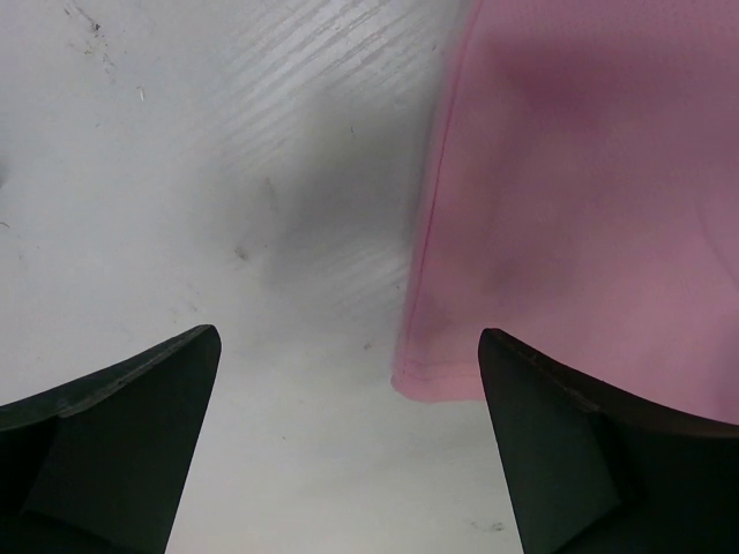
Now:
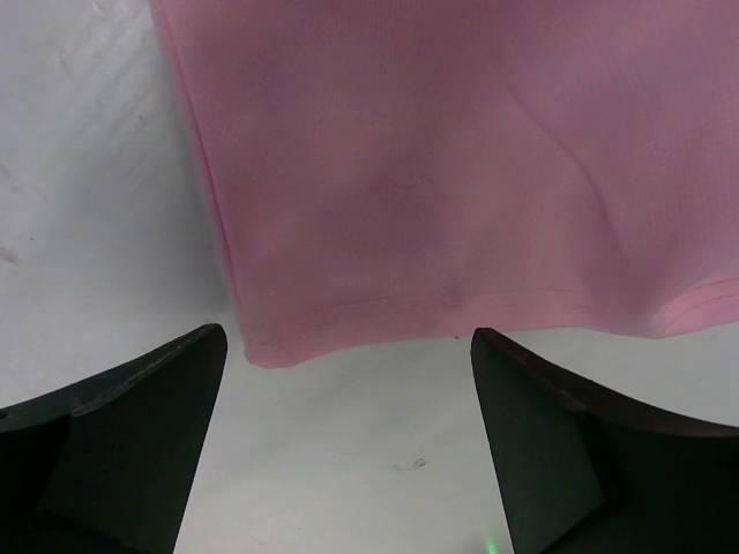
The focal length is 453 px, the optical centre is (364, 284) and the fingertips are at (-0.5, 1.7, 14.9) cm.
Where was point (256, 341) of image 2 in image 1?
[409, 373]
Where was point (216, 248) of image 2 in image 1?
[406, 287]
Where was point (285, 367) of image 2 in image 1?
[424, 402]
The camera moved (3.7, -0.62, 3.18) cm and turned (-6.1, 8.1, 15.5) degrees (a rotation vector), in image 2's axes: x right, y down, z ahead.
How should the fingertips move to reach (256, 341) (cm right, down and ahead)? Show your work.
Match in image 1: (409, 373)
Lens distortion: small
Without the rotation = (409, 373) rotated by (6.1, -8.1, -15.5) degrees = (361, 317)
Shift in x = 361 − 256 = 105 px
Pixels from centre = 361 − 364 = -3 px
Depth = (focal length × move right − pixels from centre × move ahead) / shift = (453 × 3.7 − (-3) × 3.18) / 105 = (1676.1 − (-9.54)) / 105 = 1685.64 / 105 = 16.1 cm
Right of the camera = (x − centre x) × depth / focal length = (256 − 364) × 16.1 / 453 = -3.8 cm
Down from the camera = (y − centre y) × depth / focal length = (341 − 284) × 16.1 / 453 = 2.0 cm
Offset = (right, down, depth) − fingertips = (-3.8, 2.0, 16.1) − (-0.5, 1.7, 14.9) = (-3.3, 0.3, 1.2) cm
If I closed now, would that point be between the fingertips? maybe
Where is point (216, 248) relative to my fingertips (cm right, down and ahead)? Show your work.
Match in image 1: (406, 287)
Lens distortion: small
Without the rotation = (406, 287) rotated by (6.1, -8.1, -15.5) degrees = (335, 236)
Shift in x = 335 − 216 = 119 px
Pixels from centre = 335 − 364 = -29 px
Depth = (focal length × move right − pixels from centre × move ahead) / shift = (453 × 3.7 − (-29) × 3.18) / 119 = (1676.1 − (-92.22)) / 119 = 1768.32 / 119 = 14.9 cm
Right of the camera = (x − centre x) × depth / focal length = (216 − 364) × 14.9 / 453 = -4.9 cm
Down from the camera = (y − centre y) × depth / focal length = (248 − 284) × 14.9 / 453 = -1.2 cm
Offset = (right, down, depth) − fingertips = (-4.9, -1.2, 14.9) − (-0.5, 1.7, 14.9) = (-4.4, -2.9, 0.0) cm
If I closed now, would that point be between the fingertips? no
